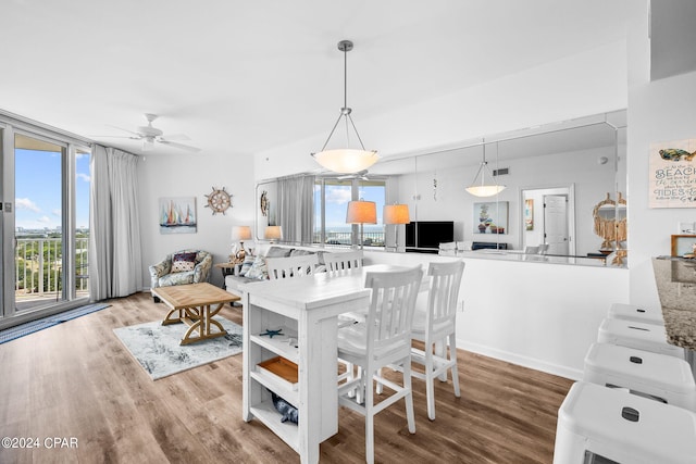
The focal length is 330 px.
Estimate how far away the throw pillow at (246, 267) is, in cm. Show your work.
Edge pixels: (251, 255), (240, 276)
Actual size ≈ 38.6 cm
Size in the image = √((251 − 240)² + (276 − 255)²) = 24 px
Distance from the camera = focal length × actual size / size in the image = 330 × 38.6 / 24 = 530.8 cm
